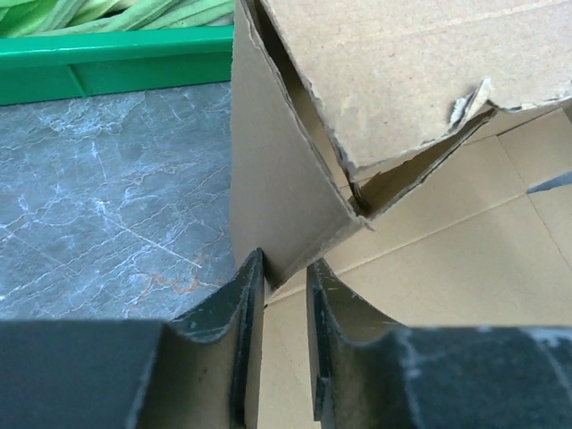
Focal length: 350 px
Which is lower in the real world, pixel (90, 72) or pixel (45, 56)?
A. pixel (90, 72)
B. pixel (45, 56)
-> A.
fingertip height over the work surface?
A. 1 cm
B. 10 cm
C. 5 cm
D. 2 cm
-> B.
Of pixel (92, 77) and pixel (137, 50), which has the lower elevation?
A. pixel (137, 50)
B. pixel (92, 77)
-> B.
